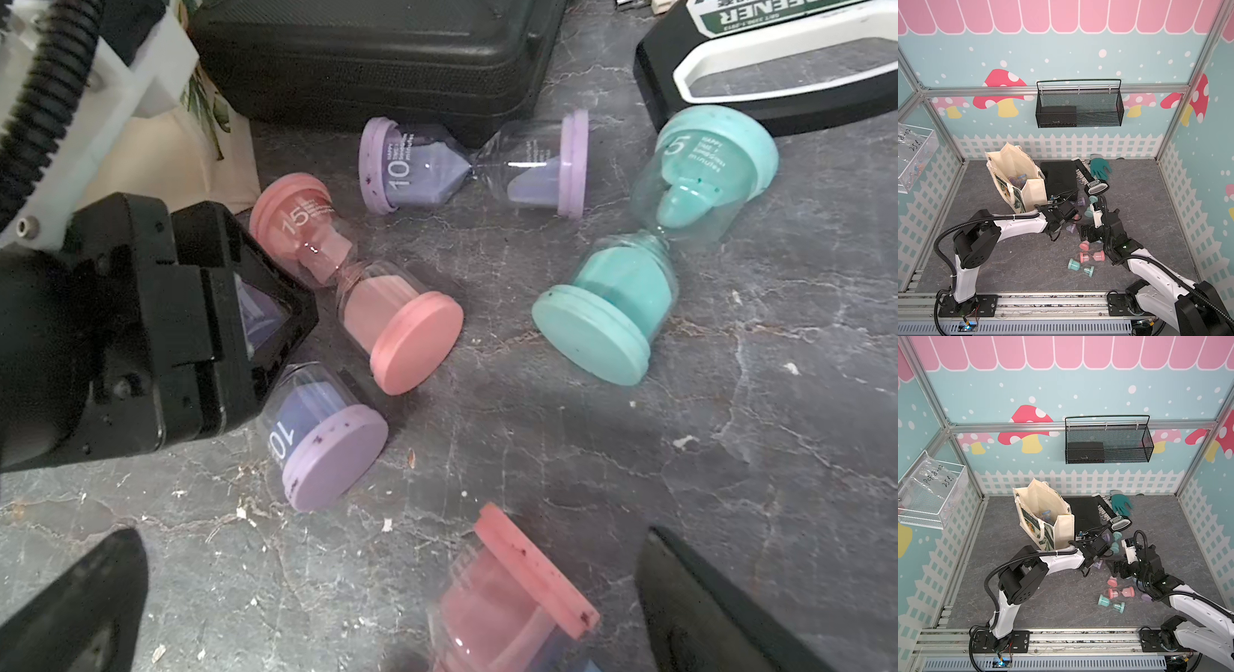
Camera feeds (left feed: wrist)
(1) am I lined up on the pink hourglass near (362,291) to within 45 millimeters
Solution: yes
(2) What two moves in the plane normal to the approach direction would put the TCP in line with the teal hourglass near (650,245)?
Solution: right: 93 millimeters / up: 17 millimeters
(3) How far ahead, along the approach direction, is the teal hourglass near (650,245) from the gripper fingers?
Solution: ~109 millimeters
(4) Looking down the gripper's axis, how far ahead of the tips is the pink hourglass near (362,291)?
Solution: ~128 millimeters
